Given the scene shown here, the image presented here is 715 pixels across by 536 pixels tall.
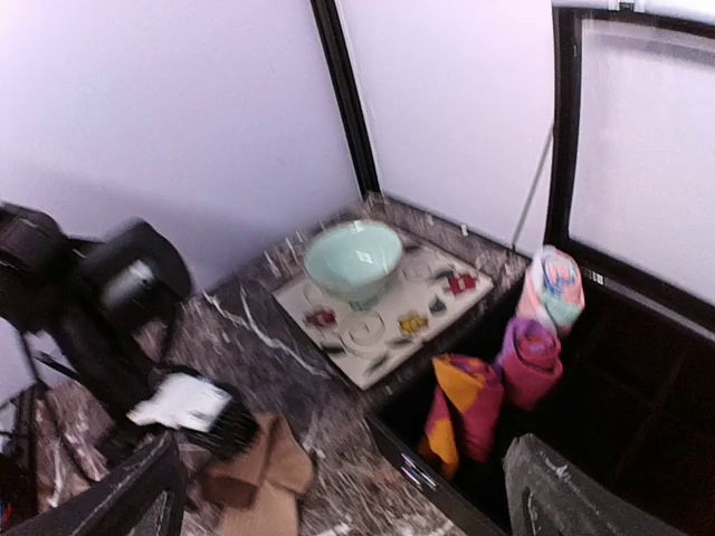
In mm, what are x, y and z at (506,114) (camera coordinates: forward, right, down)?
(397, 186, -180)

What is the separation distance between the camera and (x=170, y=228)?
0.56 metres

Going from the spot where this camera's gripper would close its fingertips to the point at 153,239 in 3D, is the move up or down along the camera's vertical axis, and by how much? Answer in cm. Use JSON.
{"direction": "up", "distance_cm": 7.2}

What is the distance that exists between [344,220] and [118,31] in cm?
47.1

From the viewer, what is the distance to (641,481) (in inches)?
7.56

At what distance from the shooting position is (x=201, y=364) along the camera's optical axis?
0.46m

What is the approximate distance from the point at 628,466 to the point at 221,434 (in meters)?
0.29

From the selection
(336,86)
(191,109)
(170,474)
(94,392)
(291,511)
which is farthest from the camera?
(336,86)

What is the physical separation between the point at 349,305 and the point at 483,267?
0.18 meters

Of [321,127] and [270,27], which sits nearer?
[270,27]

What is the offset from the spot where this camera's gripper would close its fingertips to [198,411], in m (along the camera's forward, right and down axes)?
(0.137, -0.099, 0.043)

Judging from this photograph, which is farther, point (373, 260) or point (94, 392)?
point (373, 260)

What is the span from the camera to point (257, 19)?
50.1 centimetres

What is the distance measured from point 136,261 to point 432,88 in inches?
16.92

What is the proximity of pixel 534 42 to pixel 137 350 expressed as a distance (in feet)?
1.51

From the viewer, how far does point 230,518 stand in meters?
0.29

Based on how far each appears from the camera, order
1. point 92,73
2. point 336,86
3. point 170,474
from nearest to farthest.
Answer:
point 170,474 < point 92,73 < point 336,86

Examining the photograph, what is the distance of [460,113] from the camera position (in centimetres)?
45.7

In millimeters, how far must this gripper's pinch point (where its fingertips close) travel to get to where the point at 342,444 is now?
265

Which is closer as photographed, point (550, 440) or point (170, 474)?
point (170, 474)

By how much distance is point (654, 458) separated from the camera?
0.659 ft

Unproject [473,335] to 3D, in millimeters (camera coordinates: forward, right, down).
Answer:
(318, 110, 58)

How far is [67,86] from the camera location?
0.39m

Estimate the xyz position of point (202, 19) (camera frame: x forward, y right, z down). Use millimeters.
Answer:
(456, -213, -368)

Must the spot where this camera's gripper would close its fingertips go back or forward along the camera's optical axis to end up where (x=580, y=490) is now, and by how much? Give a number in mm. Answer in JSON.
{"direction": "back", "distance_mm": 32}

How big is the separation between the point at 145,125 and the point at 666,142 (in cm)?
61.9

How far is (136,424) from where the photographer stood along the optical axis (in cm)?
23.9
